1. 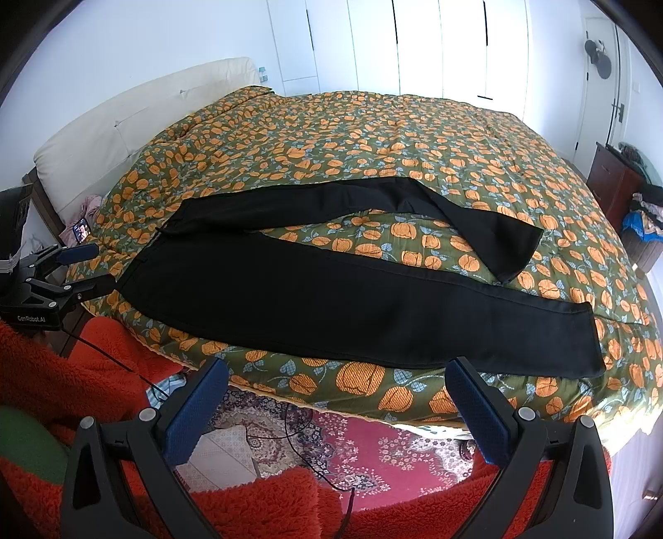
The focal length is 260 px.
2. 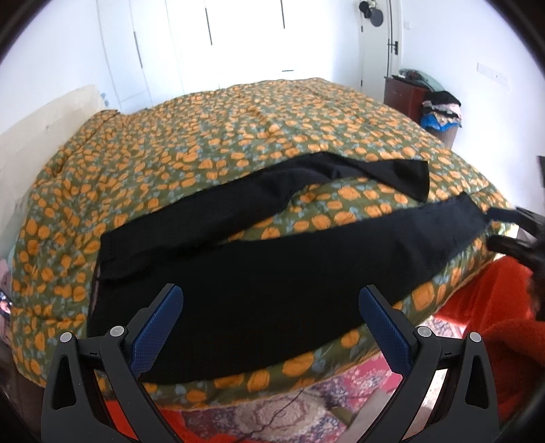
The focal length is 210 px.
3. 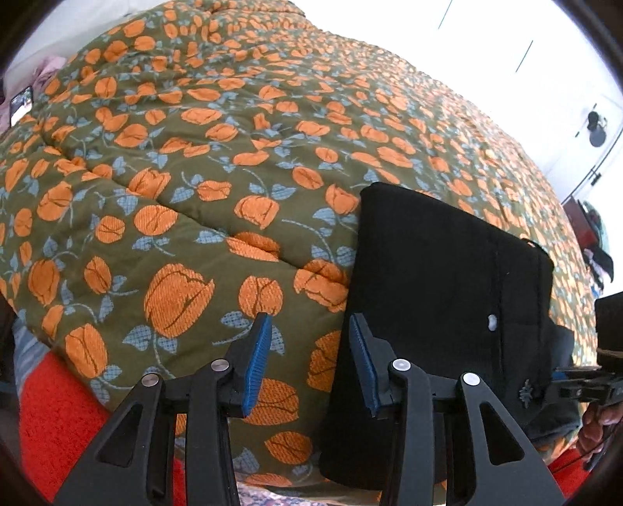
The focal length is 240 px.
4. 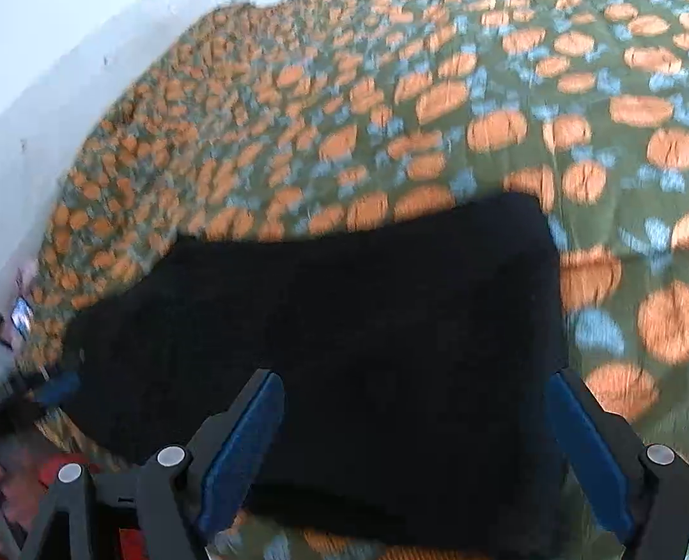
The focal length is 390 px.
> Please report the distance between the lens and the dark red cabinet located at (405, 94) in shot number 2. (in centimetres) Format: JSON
{"estimate_cm": 144.7}
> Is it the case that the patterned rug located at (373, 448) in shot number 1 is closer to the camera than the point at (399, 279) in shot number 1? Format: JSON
{"estimate": false}
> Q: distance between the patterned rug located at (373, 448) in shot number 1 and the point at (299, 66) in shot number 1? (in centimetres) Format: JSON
{"estimate_cm": 294.2}
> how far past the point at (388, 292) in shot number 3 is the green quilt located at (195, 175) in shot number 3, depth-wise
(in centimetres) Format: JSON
{"estimate_cm": 3.0}
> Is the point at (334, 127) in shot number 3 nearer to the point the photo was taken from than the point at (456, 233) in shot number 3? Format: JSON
{"estimate": false}
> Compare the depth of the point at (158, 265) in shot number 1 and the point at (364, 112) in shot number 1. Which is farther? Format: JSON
{"estimate": "point at (364, 112) in shot number 1"}
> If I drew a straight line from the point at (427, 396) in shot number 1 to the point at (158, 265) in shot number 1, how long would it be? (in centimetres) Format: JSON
{"estimate_cm": 54.8}
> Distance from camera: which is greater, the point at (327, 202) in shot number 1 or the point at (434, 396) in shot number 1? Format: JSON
{"estimate": "point at (327, 202) in shot number 1"}
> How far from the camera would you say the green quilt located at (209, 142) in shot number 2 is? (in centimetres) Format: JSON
{"estimate_cm": 71.9}
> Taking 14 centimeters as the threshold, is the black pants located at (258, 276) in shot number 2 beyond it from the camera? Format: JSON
{"estimate": true}
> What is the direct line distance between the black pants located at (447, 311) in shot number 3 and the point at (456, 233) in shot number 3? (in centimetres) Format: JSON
{"estimate_cm": 8.7}
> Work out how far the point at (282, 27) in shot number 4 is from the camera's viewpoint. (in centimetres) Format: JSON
{"estimate_cm": 110.8}
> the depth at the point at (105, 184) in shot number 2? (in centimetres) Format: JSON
{"estimate_cm": 61.7}
